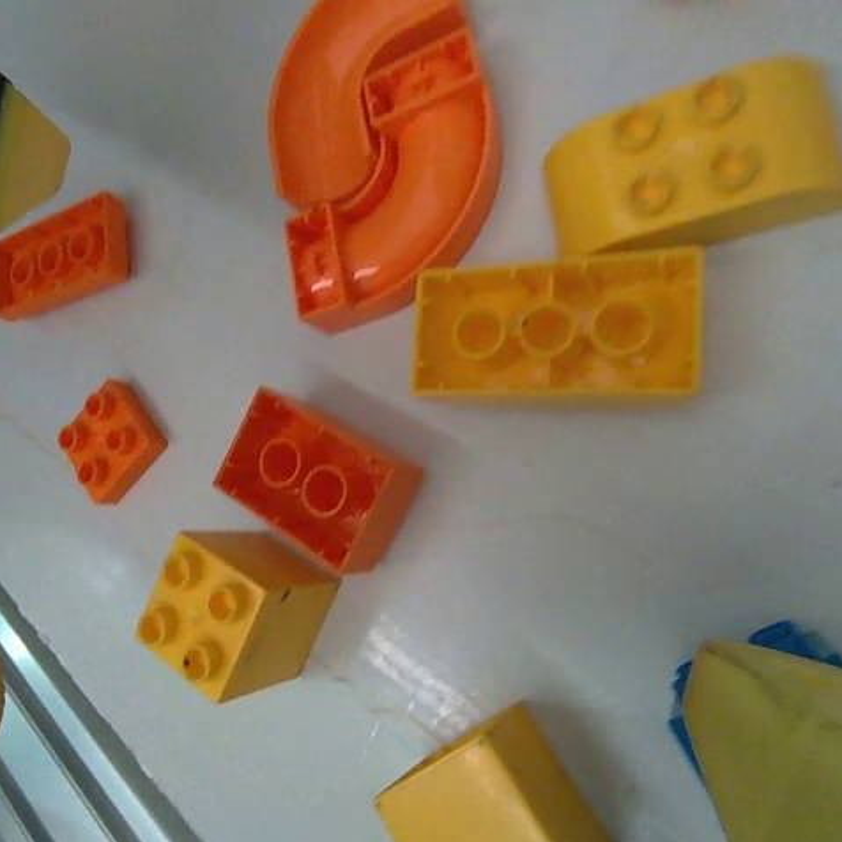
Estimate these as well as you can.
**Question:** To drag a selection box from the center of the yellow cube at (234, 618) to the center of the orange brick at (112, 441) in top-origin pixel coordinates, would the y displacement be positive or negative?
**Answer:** negative

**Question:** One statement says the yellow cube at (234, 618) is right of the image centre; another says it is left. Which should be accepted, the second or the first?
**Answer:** the second

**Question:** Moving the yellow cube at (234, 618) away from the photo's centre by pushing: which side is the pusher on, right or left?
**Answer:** right

